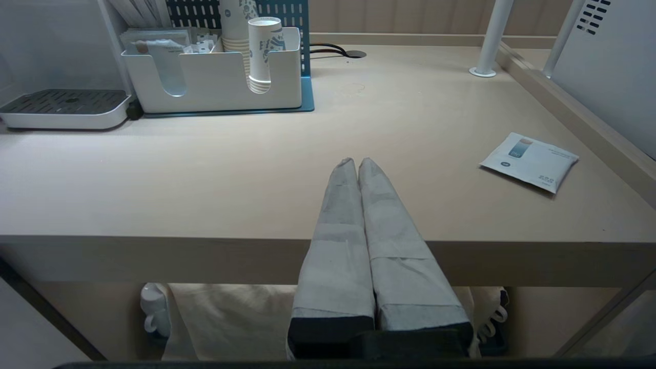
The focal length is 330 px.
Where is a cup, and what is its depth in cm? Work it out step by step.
Location: (265, 26)
Edges: (250, 50), (285, 48)
Size in the image = √((285 - 250)² + (50 - 48)²) = 35 px
True size ≈ 5.7 cm
Distance from the camera = focal length · true size / size in the image = 330 · 5.7 / 35 = 53.7 cm
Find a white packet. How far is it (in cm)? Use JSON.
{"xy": [525, 158], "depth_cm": 48.4}
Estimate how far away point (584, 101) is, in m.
0.590
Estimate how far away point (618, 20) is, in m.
0.523
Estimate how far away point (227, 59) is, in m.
0.534
